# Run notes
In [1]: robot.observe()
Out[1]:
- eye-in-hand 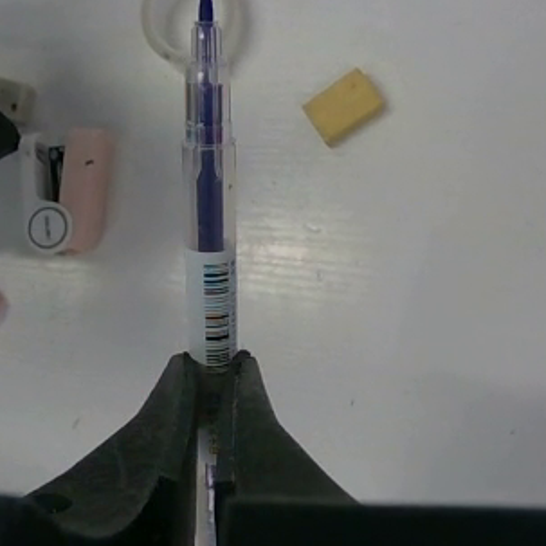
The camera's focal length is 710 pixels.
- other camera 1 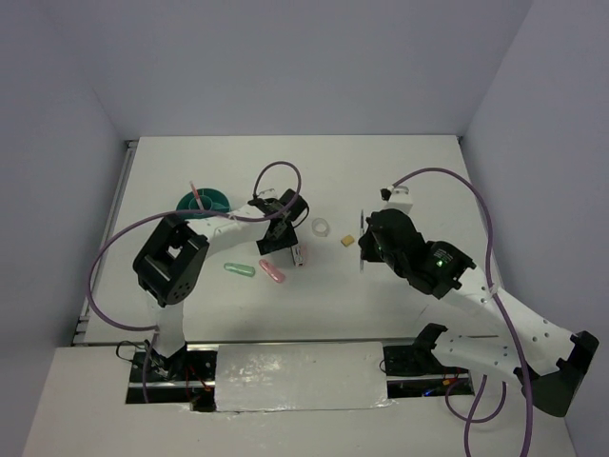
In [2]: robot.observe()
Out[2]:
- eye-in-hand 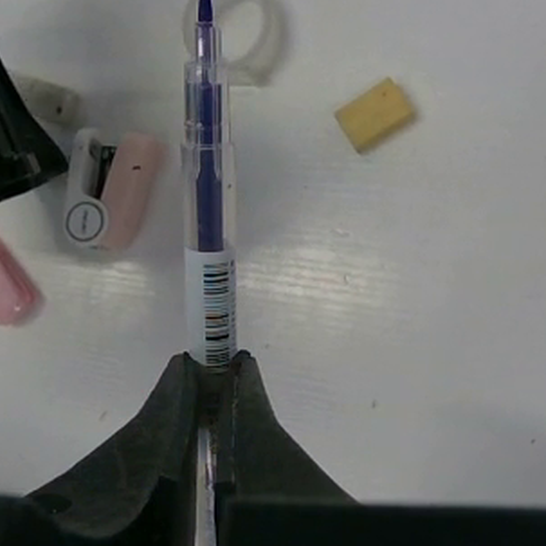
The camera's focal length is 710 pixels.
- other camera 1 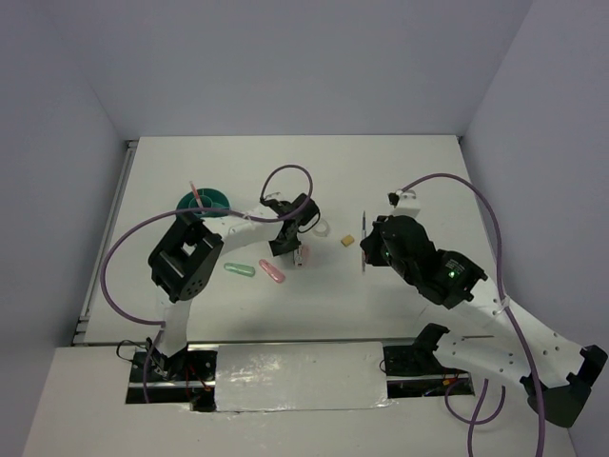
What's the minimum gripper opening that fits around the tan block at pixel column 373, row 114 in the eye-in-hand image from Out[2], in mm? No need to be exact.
about 25 mm
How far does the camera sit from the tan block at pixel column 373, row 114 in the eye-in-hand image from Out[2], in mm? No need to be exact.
about 341 mm
